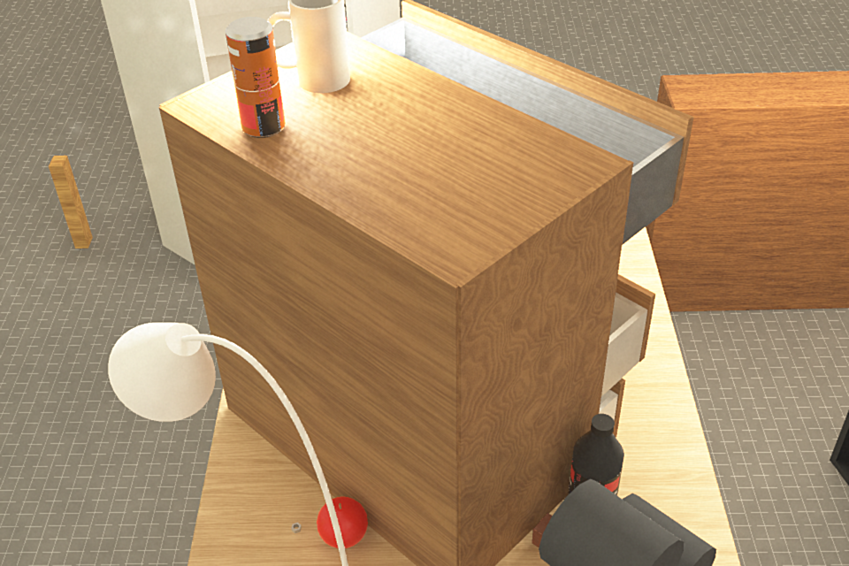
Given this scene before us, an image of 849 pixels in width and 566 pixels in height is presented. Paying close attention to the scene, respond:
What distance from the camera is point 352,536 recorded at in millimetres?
1376

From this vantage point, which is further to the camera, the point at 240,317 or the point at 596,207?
the point at 240,317

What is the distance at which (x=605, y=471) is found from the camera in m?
1.33

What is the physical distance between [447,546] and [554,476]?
200 millimetres

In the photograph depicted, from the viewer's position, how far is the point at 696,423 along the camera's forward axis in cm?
157.0

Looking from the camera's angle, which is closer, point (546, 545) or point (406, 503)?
point (546, 545)

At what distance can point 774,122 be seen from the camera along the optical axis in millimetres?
2298

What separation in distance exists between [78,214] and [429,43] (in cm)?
174.4

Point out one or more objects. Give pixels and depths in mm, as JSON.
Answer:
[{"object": "can", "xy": [256, 76], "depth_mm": 1129}]

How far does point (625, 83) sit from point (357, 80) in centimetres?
250.7

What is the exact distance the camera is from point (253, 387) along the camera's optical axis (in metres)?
1.49

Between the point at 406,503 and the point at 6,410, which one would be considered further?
the point at 6,410

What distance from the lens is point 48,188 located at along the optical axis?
3.20 meters

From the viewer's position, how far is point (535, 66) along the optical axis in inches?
53.02

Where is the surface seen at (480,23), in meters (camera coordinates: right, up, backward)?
(0.225, 1.042, -3.991)

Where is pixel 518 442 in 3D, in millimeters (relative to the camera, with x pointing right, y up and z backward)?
(118, -201, -1251)

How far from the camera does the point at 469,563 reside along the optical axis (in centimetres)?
131.2

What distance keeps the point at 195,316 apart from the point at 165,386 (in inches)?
65.09
